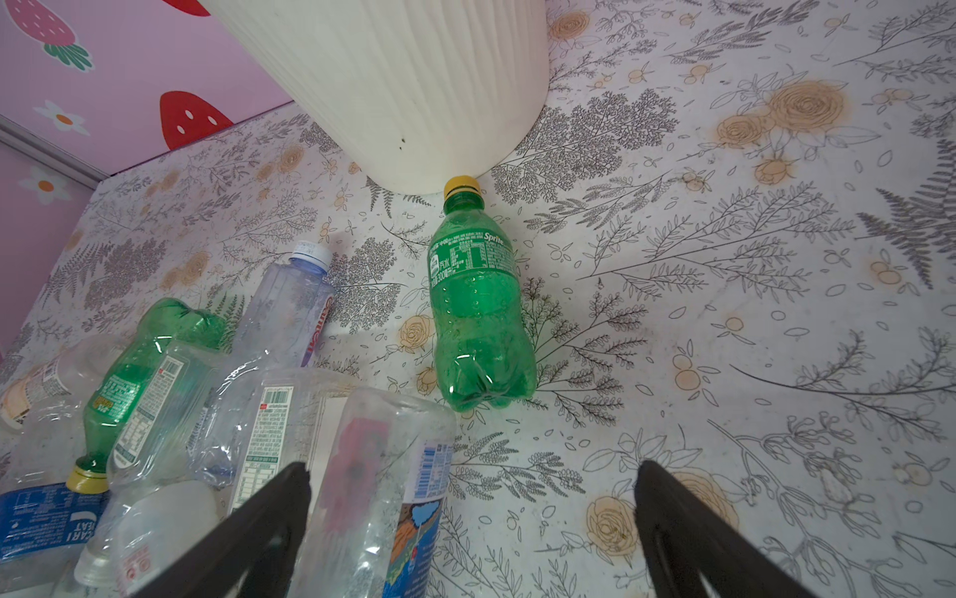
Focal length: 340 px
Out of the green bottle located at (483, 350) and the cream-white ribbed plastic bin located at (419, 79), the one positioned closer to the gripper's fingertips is the green bottle.
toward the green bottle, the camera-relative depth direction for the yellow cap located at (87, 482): closer
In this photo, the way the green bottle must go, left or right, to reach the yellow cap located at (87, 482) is left.
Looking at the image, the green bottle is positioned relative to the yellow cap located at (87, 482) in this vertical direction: up.
